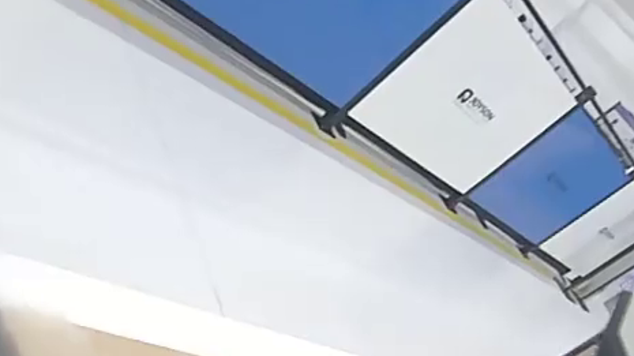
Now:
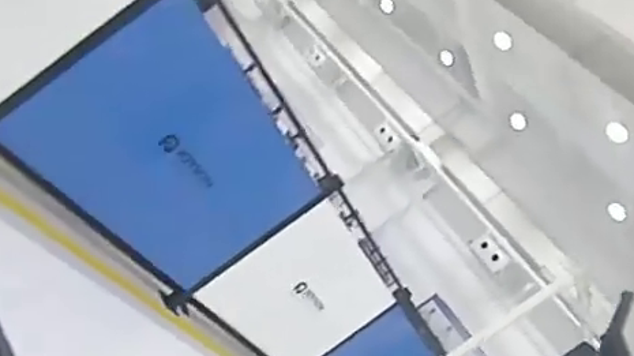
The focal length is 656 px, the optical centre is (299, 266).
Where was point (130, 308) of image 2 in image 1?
[283, 133]
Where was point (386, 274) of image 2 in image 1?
[565, 73]
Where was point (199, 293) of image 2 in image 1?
[355, 111]
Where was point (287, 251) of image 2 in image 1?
[448, 53]
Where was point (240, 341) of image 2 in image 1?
[402, 161]
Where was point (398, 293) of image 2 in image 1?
[580, 94]
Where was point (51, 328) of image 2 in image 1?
[197, 157]
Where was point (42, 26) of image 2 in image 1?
out of view
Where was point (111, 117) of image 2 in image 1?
out of view
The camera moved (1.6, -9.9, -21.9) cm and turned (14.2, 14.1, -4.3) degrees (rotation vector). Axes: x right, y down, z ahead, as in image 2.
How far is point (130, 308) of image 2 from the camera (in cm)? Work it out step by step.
Match in image 1: (283, 133)
Lens distortion: small
With the camera's turn undone = (283, 133) rotated by (-14.2, -14.1, 4.3) degrees = (123, 289)
Parallax in y = 289 − 308 = -19 px
Pixels from centre = 289 − 266 = 23 px
Depth = (focal length × move down − pixels from centre × move ahead) / parallax = (656 × (-9.9) − 23 × (-21.9)) / (-19) = (-6494.4 − (-503.7)) / (-19) = -5990.7 / (-19) = 315.3 cm
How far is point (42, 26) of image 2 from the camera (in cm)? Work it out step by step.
Match in image 1: out of view, so can't triangulate
Depth ≈ 231.8 cm
